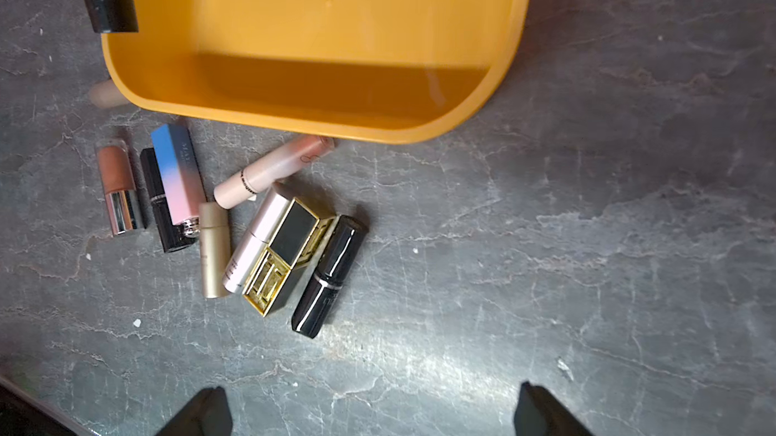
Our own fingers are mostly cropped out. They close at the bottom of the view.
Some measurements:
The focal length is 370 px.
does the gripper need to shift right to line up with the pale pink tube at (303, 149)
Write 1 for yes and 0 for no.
0

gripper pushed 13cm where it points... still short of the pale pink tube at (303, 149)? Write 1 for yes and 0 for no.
1

